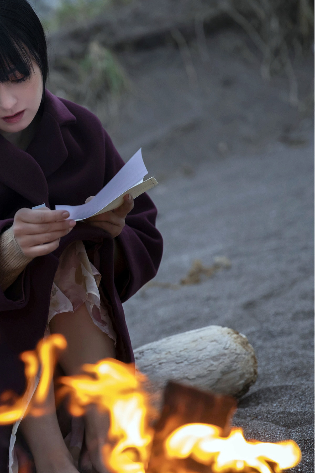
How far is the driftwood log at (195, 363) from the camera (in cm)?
396.2
